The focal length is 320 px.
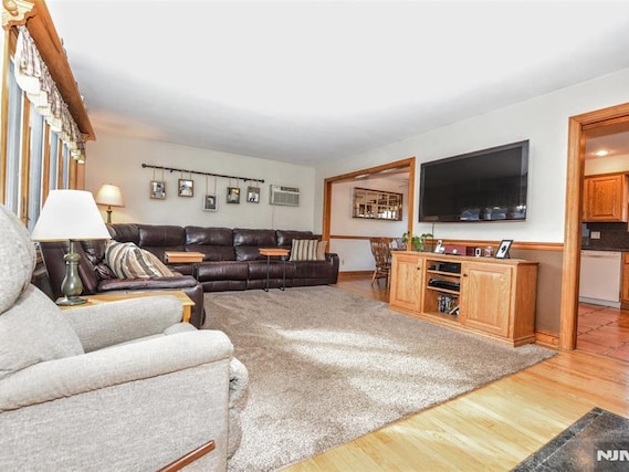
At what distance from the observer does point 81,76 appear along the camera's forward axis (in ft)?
9.78

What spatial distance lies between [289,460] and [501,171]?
10.5 feet

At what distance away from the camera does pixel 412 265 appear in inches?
148

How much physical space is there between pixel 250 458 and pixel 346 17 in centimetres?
248

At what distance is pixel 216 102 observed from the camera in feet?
11.5

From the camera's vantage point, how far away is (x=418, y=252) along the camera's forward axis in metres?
3.71

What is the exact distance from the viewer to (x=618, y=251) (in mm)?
4623

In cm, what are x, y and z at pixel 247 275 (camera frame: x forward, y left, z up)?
(493, 104, -61)

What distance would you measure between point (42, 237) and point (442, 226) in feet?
12.5

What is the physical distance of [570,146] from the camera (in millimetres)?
2832

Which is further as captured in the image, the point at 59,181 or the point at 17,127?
the point at 59,181

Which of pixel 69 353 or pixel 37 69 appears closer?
pixel 69 353

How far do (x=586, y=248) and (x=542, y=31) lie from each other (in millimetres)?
4237

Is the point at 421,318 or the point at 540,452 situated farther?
the point at 421,318

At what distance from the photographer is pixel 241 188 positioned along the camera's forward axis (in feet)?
19.8

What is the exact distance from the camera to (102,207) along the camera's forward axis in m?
4.91

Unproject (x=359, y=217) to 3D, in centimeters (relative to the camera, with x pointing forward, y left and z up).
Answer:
(711, -100, 42)

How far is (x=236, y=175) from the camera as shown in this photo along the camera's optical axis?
19.6 ft

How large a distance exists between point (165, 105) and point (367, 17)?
2.58 meters

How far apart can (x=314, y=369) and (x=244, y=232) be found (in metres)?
3.84

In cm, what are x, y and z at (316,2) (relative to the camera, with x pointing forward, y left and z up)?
(195, -1, 142)

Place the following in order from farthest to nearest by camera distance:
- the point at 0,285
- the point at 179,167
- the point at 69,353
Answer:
the point at 179,167 > the point at 69,353 > the point at 0,285

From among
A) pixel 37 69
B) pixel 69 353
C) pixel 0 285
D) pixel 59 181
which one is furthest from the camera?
pixel 59 181
